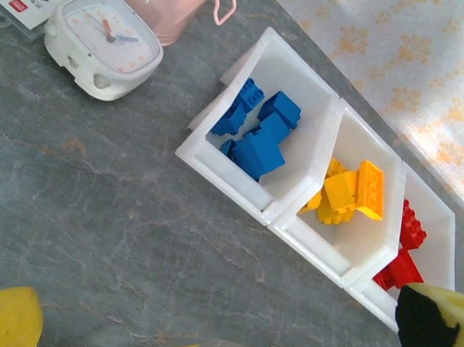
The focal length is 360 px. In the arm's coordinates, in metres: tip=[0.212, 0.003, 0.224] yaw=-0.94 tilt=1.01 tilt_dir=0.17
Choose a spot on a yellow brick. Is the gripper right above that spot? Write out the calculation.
Yellow brick: pixel (371, 177)
Going straight down, the gripper lands at: (45, 320)
Offset right in the picture ~ 0.304 m
Offset up in the picture ~ 0.150 m
Picture right, in the arm's axes = (cos(yaw), sin(yaw)) = (cos(-0.94), sin(-0.94)) = (0.590, -0.808)
Picture up, in the arm's axes = (-sin(yaw), cos(yaw)) = (0.808, 0.590)
Move = offset right * picture right + offset up * picture up = 0.304 * (0.590, -0.808) + 0.150 * (0.808, 0.590) = (0.301, -0.157) m
New position = tip + move = (0.212, 0.003) + (0.301, -0.157) = (0.513, -0.154) m
Length of the move = sqrt(0.301**2 + (-0.157)**2) = 0.339 m
Lined up (within 0.02 m)? 0.339 >= 0.02, so no
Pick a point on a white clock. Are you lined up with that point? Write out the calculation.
White clock: pixel (98, 39)
Going straight down, the gripper lands at: (45, 320)
Offset right in the picture ~ -0.003 m
Offset up in the picture ~ 0.230 m
Picture right, in the arm's axes = (cos(yaw), sin(yaw)) = (cos(-0.94), sin(-0.94)) = (0.590, -0.808)
Picture up, in the arm's axes = (-sin(yaw), cos(yaw)) = (0.808, 0.590)
Move = offset right * picture right + offset up * picture up = -0.003 * (0.590, -0.808) + 0.230 * (0.808, 0.590) = (0.184, 0.138) m
New position = tip + move = (0.212, 0.003) + (0.184, 0.138) = (0.396, 0.141) m
Length of the move = sqrt(0.184**2 + 0.138**2) = 0.230 m
Lined up (within 0.02 m)? 0.230 >= 0.02, so no
